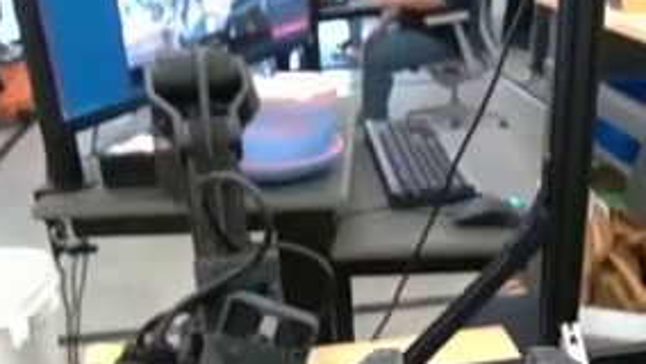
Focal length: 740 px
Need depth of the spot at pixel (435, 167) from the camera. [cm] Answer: 131.5 centimeters.
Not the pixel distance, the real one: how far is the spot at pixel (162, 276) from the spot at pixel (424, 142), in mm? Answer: 1800 millimeters.
